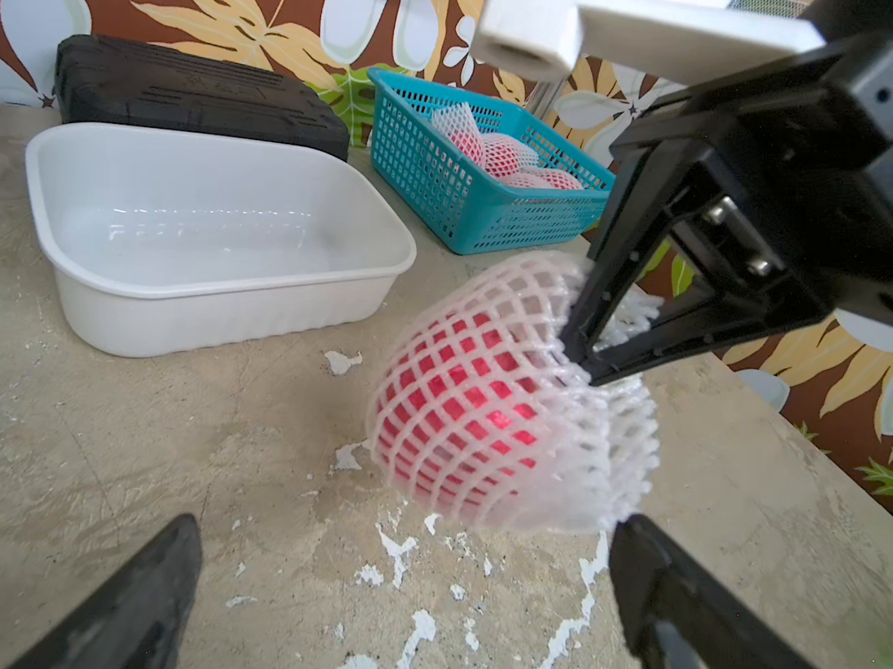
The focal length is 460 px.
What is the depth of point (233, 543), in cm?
22.3
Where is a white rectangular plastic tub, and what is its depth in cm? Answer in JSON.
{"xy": [207, 238], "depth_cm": 36.9}
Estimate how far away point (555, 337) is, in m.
0.157
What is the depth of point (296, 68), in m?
0.564
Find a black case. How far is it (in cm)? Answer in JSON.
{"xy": [121, 82], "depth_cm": 36.2}
